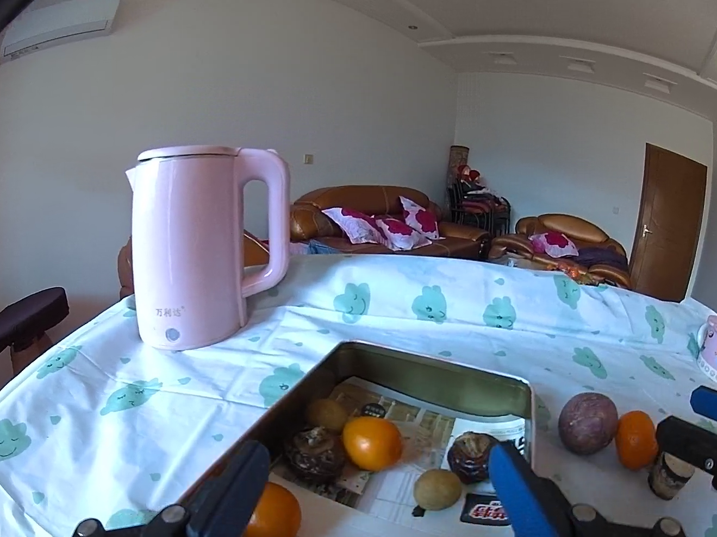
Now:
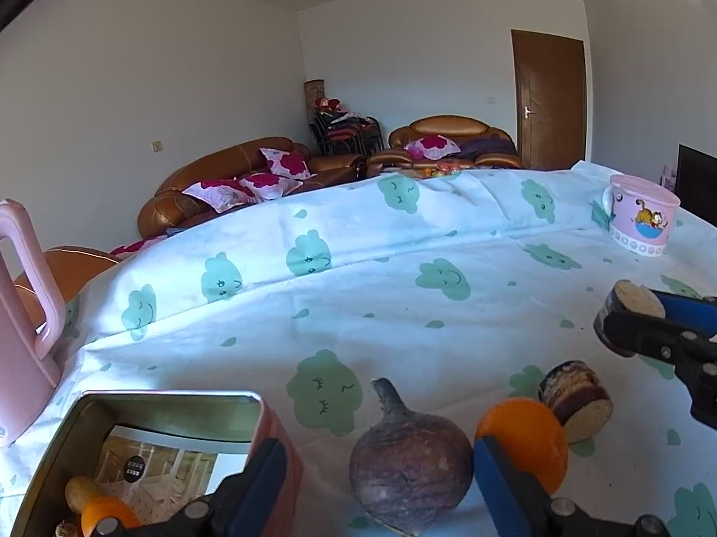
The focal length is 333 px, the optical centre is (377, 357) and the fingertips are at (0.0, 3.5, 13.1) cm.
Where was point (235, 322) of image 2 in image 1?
[446, 342]
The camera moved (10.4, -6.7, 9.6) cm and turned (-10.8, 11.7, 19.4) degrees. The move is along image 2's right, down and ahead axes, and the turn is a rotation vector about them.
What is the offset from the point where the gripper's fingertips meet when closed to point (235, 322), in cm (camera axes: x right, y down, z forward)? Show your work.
Match in image 1: (446, 342)
Lens distortion: too large to triangulate
Depth ≈ 26.6 cm
Right of the camera ≈ -12.2 cm
Down from the camera ≈ -3.0 cm
From the fingertips = (right, down, depth) - fingertips = (-12.2, -3.0, 26.6) - (0.0, 3.5, 13.1) = (-12.2, -6.5, 13.5) cm
Between the fingers? no
